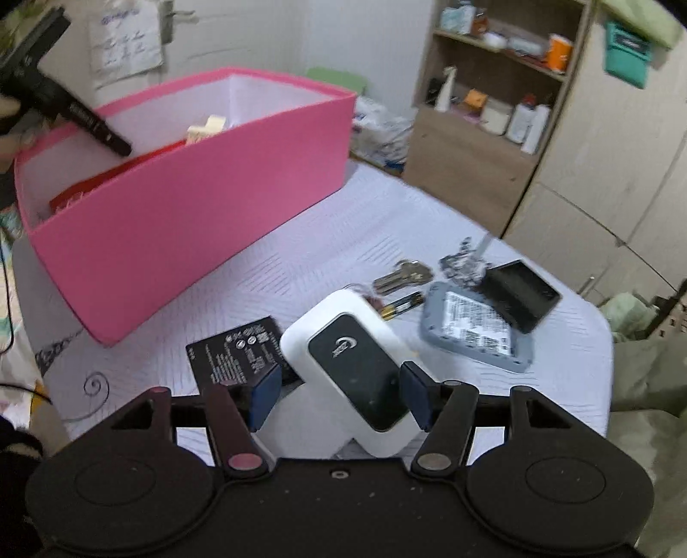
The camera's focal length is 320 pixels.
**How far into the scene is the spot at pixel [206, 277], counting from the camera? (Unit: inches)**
9.2in

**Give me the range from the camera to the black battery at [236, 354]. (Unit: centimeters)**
19.0cm

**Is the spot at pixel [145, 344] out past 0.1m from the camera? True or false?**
true

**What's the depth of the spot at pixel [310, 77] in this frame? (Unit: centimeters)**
144.3cm

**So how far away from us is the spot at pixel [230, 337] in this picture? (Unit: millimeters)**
198mm

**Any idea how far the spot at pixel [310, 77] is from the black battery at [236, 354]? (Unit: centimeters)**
176.2cm

